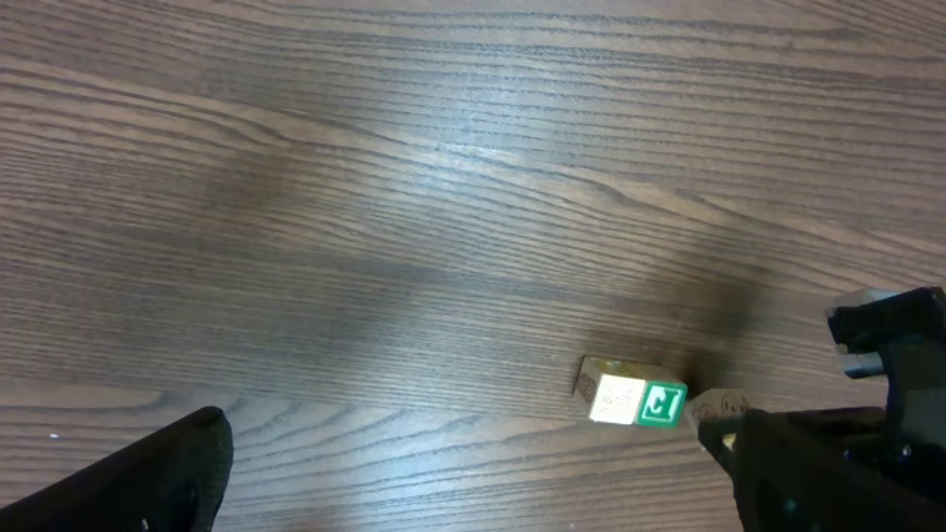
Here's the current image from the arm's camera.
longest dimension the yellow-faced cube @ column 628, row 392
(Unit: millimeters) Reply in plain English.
The object referred to as the yellow-faced cube @ column 628, row 392 is roughly 66 millimeters long.
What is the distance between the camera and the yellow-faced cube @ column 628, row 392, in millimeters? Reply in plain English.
The camera is separated from the yellow-faced cube @ column 628, row 392 by 291 millimeters.
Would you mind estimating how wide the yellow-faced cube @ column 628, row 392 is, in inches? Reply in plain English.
A gripper closing on the yellow-faced cube @ column 628, row 392 needs an opening of about 1.6 inches.
